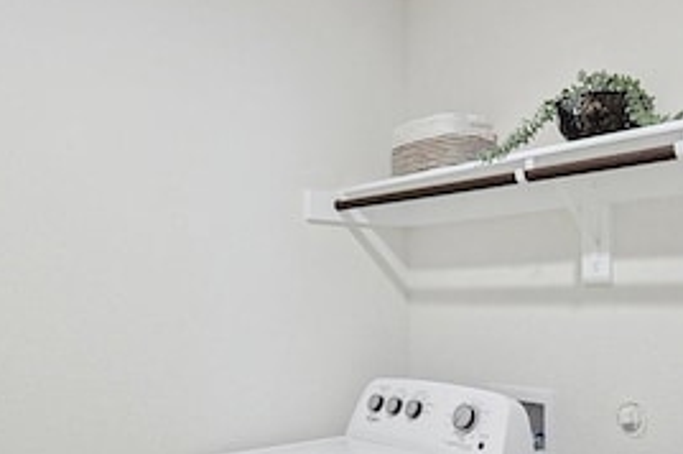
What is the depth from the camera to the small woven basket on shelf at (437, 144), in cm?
208.6
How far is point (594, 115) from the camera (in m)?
1.66
